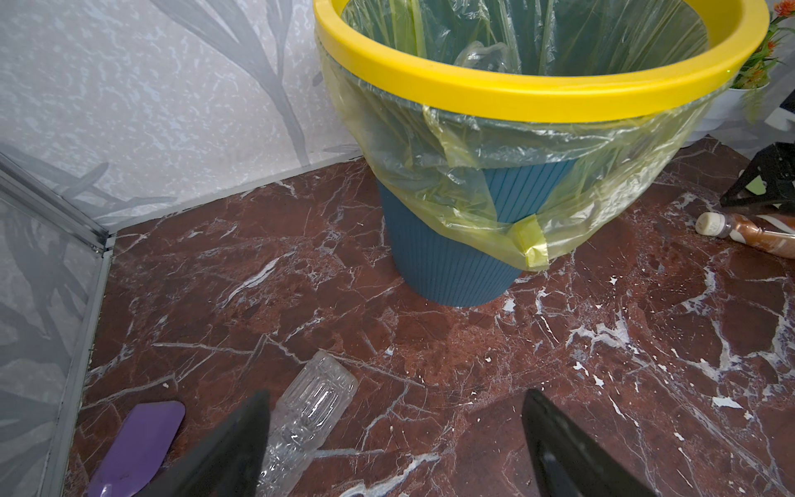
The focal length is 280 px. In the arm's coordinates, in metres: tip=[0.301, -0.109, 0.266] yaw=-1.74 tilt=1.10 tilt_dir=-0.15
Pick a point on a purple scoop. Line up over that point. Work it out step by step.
Purple scoop: at (137, 442)
Where the gripper would land: (405, 446)
Error right in the image ≈ -0.286 m
Error up in the image ≈ 0.003 m
Image right, in the arm's axes = (cos(yaw), sin(yaw)) = (cos(-1.74), sin(-1.74)) = (-0.168, -0.986)
Image up, in the arm's axes = (-sin(yaw), cos(yaw)) = (0.986, -0.168)
Move = error right × image right + error up × image up = -0.286 × (-0.168, -0.986) + 0.003 × (0.986, -0.168) = (0.051, 0.281) m
Target = tip + move = (0.301, -0.109) + (0.051, 0.281) = (0.352, 0.172) m
Distance to move = √(0.051² + 0.281²) = 0.286 m
Lined up to begin with (within 0.02 m)? 0.286 ≥ 0.02, so no
